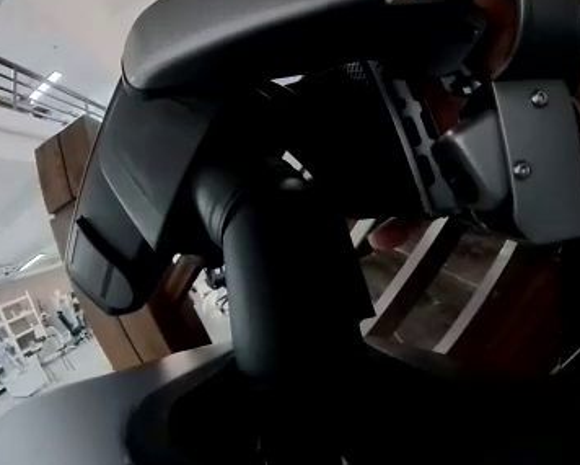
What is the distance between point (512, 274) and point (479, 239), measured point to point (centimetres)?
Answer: Estimated: 30.4cm.
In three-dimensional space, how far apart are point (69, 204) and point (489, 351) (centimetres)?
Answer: roughly 106.3cm
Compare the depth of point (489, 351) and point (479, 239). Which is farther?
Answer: That would be point (479, 239).
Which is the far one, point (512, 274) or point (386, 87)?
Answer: Point (512, 274) is deeper.
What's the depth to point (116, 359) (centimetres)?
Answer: 40.3cm from the camera.
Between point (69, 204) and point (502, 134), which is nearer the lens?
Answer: Should be point (502, 134).
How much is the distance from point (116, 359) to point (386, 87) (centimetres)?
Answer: 58.8cm
